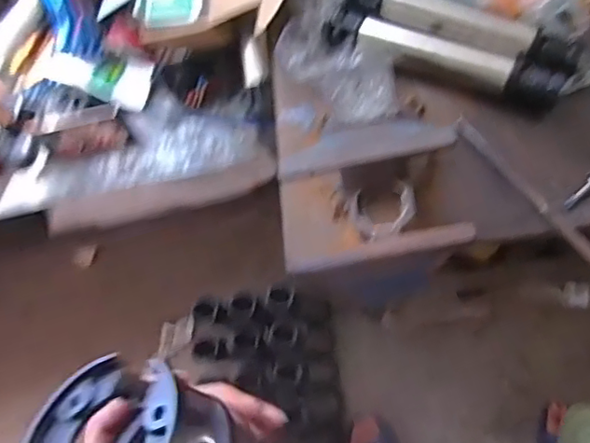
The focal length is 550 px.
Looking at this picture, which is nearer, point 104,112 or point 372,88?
point 372,88

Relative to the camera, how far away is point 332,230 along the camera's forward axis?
0.823m

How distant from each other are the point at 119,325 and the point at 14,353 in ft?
0.933

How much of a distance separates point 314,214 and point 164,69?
413 millimetres

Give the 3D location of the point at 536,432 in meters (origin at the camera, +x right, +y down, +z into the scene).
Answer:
(0.591, 0.513, 1.300)

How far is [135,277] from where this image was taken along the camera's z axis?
6.612 feet

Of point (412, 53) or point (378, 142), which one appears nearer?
point (378, 142)

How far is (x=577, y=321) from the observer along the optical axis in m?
1.311

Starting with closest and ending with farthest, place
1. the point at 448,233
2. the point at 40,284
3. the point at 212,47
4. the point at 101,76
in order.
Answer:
the point at 448,233
the point at 212,47
the point at 101,76
the point at 40,284

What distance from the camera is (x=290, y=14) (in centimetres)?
85.6

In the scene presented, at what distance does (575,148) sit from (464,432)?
0.882 meters

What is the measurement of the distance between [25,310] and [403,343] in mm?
1232

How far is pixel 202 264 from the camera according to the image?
158.1 cm

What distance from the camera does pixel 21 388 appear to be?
1976 millimetres

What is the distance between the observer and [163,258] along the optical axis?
2004 mm

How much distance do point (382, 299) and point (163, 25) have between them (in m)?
0.830

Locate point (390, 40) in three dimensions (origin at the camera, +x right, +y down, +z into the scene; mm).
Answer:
(147, -279, 806)

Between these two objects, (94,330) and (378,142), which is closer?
(378,142)

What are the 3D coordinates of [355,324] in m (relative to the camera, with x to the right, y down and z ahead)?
(0.164, 0.252, 1.413)

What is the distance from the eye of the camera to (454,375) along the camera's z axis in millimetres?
1381

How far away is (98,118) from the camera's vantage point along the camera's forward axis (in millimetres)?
1055

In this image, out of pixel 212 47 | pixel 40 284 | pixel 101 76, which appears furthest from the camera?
pixel 40 284

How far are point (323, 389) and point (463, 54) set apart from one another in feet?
2.998
